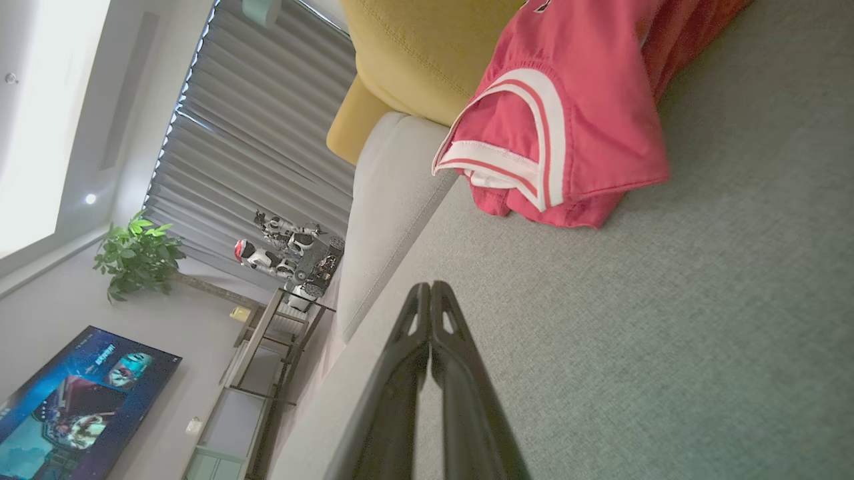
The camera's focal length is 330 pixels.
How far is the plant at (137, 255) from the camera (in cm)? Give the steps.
Physical span ≈ 66.0 cm
Opposite edges: (124, 226), (153, 291)
Apparent span = √((153 − 124)² + (291 − 226)²) = 71 px
Distance from the camera = focal length × physical span ÷ apparent span = 330 × 66.0 ÷ 71 = 306.8 cm
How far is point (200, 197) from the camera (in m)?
3.631
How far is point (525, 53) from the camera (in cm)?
21.8
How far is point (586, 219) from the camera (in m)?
0.188
